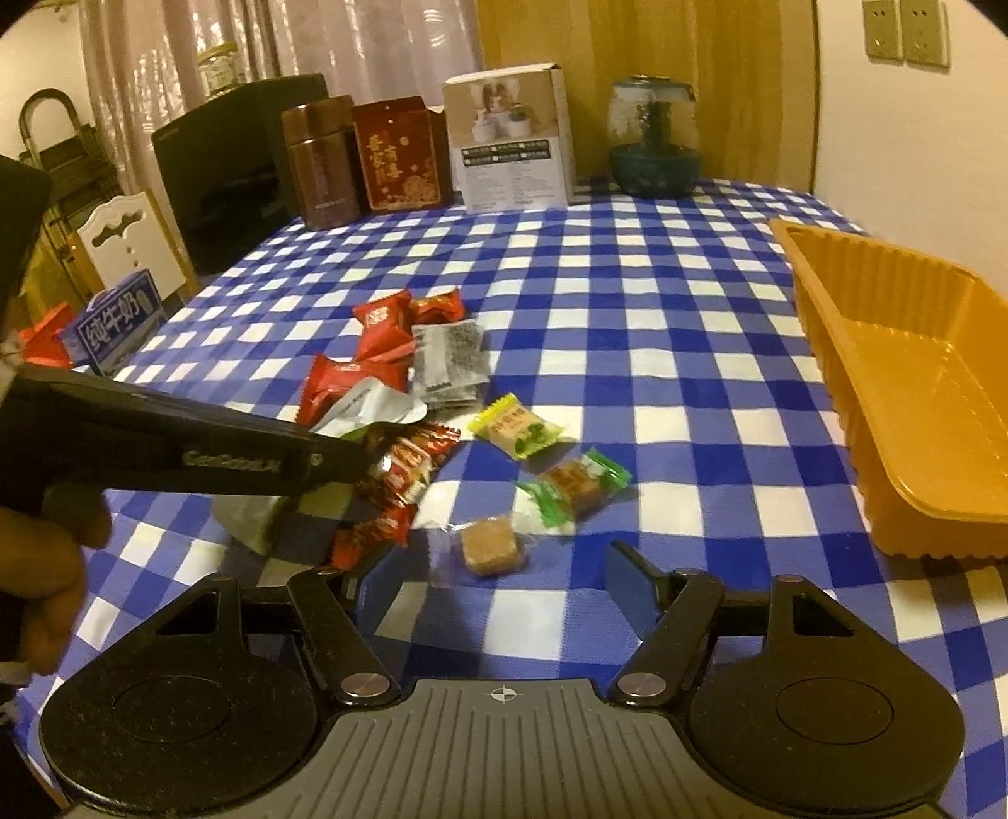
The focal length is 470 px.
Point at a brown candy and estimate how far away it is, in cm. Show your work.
Location: (491, 545)
Endpoints: (461, 558), (519, 536)
Apparent size = √((519 - 461)² + (558 - 536)²) = 62 px
True size ≈ 2.4 cm
Depth = focal length · true size / apparent size = 470 · 2.4 / 62 = 18.2 cm
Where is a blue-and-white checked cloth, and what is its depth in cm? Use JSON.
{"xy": [630, 303], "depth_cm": 33.4}
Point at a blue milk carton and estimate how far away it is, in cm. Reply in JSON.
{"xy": [116, 322], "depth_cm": 67.7}
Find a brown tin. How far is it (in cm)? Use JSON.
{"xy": [322, 164], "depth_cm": 54.5}
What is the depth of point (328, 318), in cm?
38.1
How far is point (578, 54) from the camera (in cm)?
49.7
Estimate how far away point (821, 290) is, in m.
0.198
